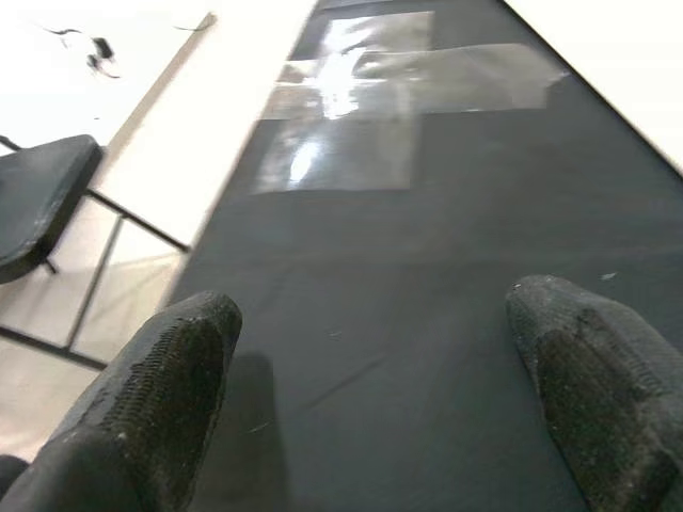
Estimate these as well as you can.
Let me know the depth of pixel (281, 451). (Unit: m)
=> Roughly 0.098 m.
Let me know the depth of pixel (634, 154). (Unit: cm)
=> 14.9 cm or so.
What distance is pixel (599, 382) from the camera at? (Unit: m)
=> Roughly 0.068 m.
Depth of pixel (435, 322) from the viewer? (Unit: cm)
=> Its depth is about 11.2 cm.
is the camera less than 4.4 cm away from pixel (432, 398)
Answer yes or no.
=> no
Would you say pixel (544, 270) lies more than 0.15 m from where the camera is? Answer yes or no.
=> no
